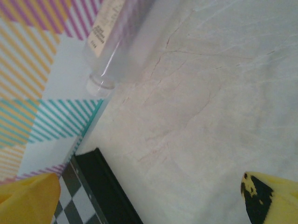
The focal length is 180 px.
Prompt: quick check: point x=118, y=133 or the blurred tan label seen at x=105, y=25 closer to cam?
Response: the blurred tan label seen at x=105, y=25

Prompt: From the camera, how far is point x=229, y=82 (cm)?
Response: 16.3 centimetres

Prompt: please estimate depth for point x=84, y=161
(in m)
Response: 0.259 metres

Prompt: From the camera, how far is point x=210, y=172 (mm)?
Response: 180 millimetres

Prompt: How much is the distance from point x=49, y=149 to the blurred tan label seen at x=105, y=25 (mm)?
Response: 233 millimetres

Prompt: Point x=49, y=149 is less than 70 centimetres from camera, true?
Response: yep

